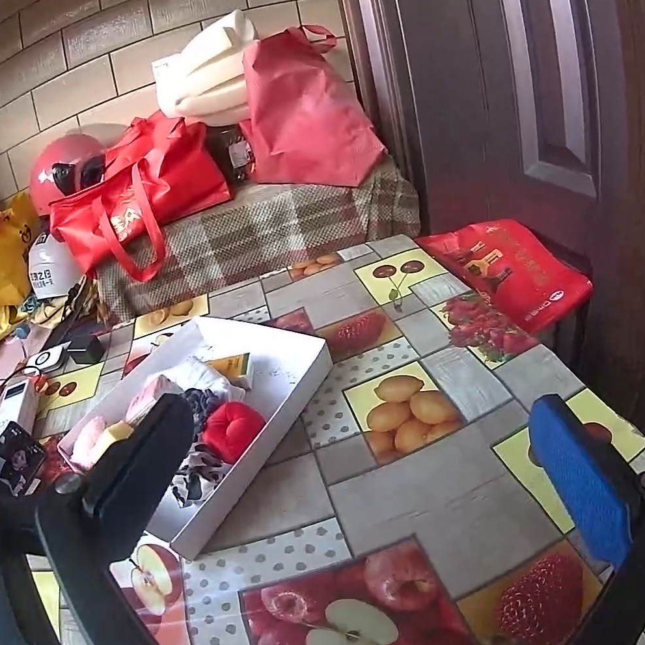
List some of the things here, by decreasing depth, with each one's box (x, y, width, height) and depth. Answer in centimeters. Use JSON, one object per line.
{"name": "red plastic packet", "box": [417, 219, 176, 115], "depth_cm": 77.6}
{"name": "white helmet", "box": [29, 233, 53, 67], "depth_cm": 75.5}
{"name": "red tote bag", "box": [241, 25, 144, 162], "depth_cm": 72.4}
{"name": "pink helmet", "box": [29, 133, 76, 83], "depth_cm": 71.7}
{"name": "white bag", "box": [152, 10, 105, 116], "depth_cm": 71.0}
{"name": "red tote bag", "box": [49, 112, 181, 170], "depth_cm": 68.3}
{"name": "white cardboard box", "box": [59, 317, 273, 243], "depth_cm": 49.2}
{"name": "small yellow box", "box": [206, 353, 47, 38], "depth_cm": 46.3}
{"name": "red fabric ball", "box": [200, 402, 66, 62], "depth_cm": 35.7}
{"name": "black and white scrunchie", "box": [171, 442, 61, 66], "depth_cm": 32.0}

